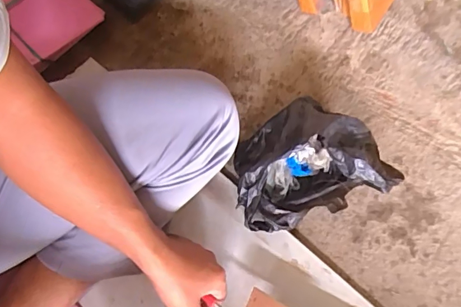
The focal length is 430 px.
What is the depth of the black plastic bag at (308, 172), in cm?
62.9
